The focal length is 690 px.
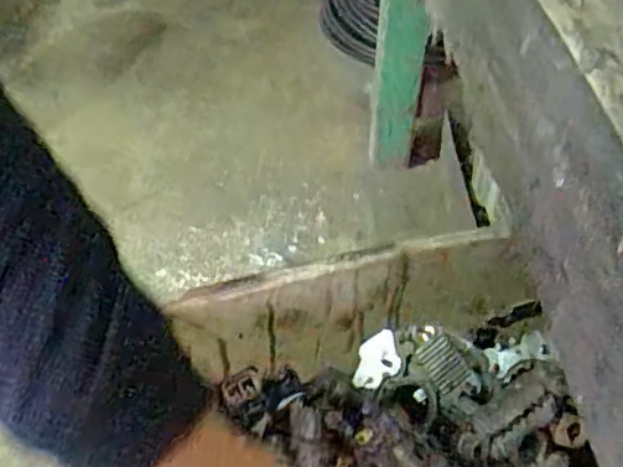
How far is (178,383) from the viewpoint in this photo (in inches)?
11.76

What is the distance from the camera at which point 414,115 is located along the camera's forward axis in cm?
111.1

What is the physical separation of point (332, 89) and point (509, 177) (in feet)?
2.975

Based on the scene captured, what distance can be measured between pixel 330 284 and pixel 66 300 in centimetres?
23.9

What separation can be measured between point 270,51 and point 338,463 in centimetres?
116.5

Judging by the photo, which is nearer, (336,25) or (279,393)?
(279,393)

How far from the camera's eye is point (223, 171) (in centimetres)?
122.9

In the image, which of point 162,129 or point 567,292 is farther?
point 162,129

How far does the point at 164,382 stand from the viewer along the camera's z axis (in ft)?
0.978

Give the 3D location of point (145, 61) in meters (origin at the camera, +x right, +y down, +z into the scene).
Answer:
(-0.332, -0.345, 1.404)

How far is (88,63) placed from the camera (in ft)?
4.606

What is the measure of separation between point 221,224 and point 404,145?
1.089 feet

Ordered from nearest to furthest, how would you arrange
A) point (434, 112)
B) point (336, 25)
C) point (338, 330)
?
point (338, 330), point (434, 112), point (336, 25)

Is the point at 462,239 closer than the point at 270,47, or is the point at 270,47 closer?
the point at 462,239

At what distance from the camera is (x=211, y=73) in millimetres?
1364

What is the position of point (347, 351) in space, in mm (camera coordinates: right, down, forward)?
(29, 94, 549)

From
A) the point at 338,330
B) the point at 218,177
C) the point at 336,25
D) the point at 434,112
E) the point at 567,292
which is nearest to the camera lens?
the point at 567,292

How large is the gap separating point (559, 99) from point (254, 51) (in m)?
1.064

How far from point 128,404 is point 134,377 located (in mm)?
11

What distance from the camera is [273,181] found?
3.904 feet

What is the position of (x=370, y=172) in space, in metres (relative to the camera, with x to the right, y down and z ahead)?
(0.106, -0.107, 1.217)

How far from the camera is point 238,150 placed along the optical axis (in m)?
1.283

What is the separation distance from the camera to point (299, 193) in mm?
1160
